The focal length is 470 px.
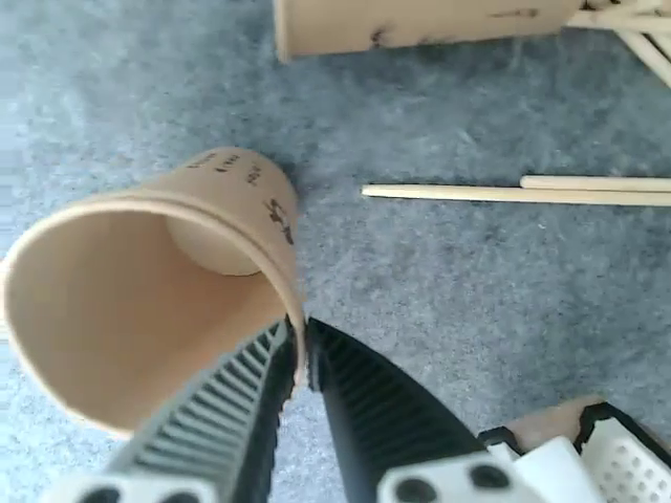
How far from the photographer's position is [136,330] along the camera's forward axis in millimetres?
157

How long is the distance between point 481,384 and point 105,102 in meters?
0.22

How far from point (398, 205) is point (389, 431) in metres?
0.13

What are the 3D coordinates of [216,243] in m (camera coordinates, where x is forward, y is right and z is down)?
(0.199, -0.049, -0.003)

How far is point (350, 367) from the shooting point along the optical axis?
0.11 metres

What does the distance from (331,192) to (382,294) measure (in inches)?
2.15

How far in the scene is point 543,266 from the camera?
216 millimetres

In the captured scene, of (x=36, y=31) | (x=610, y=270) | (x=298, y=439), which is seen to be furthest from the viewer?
(x=298, y=439)

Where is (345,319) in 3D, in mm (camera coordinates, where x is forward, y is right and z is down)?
(228, 6, 33)

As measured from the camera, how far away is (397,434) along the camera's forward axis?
0.09m

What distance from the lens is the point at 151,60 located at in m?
0.19

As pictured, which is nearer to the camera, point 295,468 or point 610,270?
point 610,270

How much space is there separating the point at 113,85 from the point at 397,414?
0.576ft

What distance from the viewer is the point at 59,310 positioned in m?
0.13

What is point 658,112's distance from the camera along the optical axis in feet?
0.63

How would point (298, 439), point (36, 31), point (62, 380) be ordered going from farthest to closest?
point (298, 439) > point (36, 31) > point (62, 380)

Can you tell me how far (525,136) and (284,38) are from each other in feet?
0.36

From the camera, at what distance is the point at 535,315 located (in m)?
0.23

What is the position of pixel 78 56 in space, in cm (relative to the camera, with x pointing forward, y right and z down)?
(19.1, -10.3, -7.9)

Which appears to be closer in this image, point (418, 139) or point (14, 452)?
point (418, 139)

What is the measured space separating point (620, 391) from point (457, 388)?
0.08 meters

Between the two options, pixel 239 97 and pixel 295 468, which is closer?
pixel 239 97

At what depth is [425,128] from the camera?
0.645 ft
